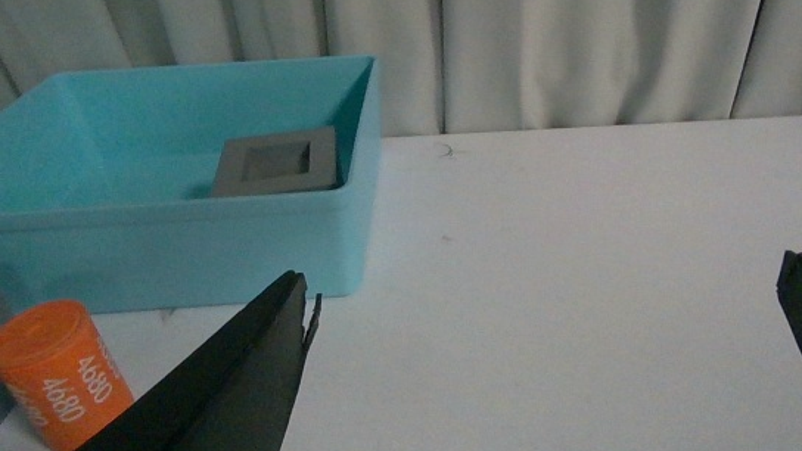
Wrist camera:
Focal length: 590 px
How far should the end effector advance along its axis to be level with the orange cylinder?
approximately 13.3 cm
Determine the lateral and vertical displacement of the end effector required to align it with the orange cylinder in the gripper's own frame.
23.0 cm left, 19.4 cm down
